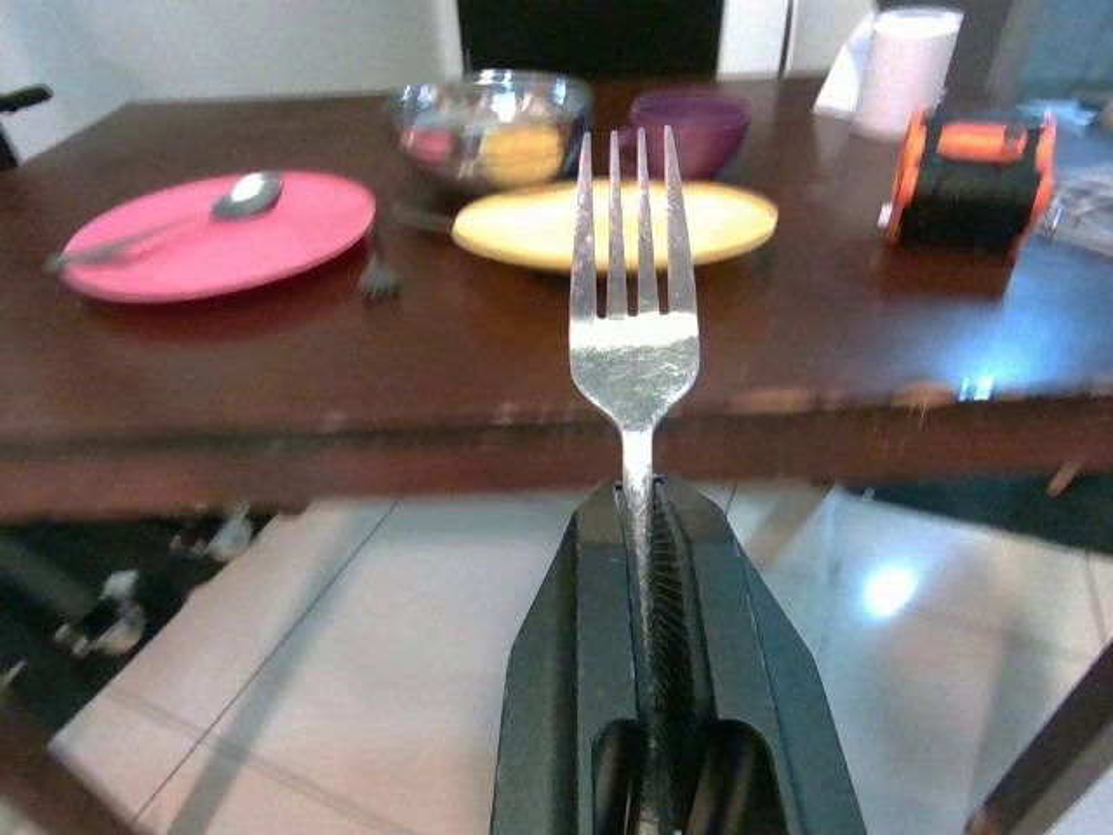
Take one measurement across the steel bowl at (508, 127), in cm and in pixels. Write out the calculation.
Real span ~ 15.0 cm
Edges: (399, 145), (589, 114)
Span in pixels = sqrt((589 - 399)**2 + (145 - 114)**2) = 193 px
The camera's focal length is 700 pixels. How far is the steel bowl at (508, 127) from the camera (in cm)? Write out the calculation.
Distance from the camera = focal length * real span / span in pixels = 700 * 15.0 / 193 = 54.4 cm
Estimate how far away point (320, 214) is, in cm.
55.7
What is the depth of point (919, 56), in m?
0.638
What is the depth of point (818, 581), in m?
1.035
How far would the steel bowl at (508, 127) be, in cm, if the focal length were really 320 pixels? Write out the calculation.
Distance from the camera = focal length * real span / span in pixels = 320 * 15.0 / 193 = 24.9 cm
